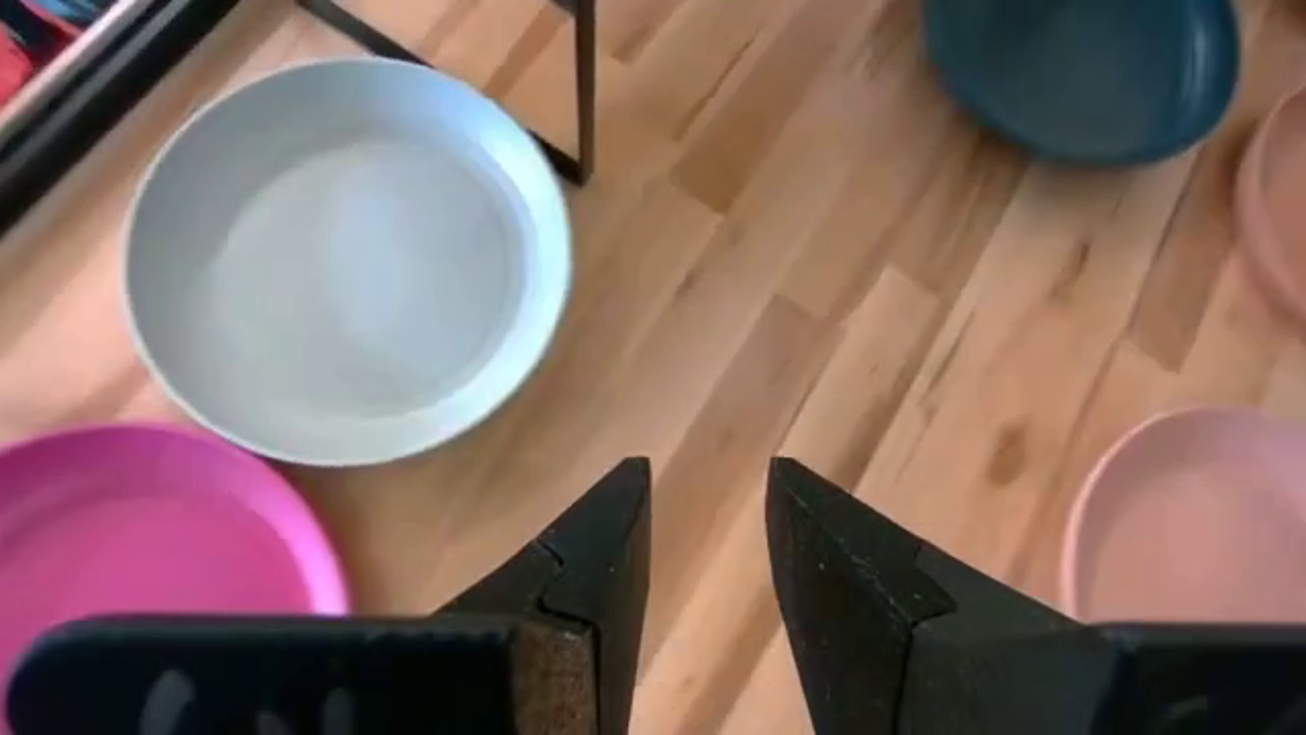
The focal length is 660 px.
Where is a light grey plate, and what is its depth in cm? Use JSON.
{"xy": [349, 258], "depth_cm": 32.3}
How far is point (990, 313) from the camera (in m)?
0.367
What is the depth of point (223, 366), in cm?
29.7
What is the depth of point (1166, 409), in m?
0.370
